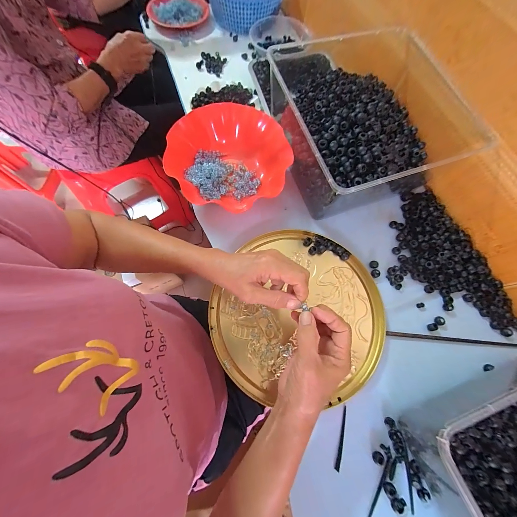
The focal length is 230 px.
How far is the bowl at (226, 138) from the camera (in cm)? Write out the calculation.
Endpoints: (162, 158), (293, 158)
Actual span ≈ 25.9 cm
Span in the image = 293 - 162 = 131 px
Depth = focal length × actual span / span in the image = 230 × 25.9 / 131 = 45.5 cm
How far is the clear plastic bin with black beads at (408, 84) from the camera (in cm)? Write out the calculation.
Endpoints: (297, 187), (483, 121)
Actual span ≈ 37.5 cm
Span in the image = √((483 - 297)² + (187 - 121)²) = 197 px
Depth = focal length × actual span / span in the image = 230 × 37.5 / 197 = 43.8 cm
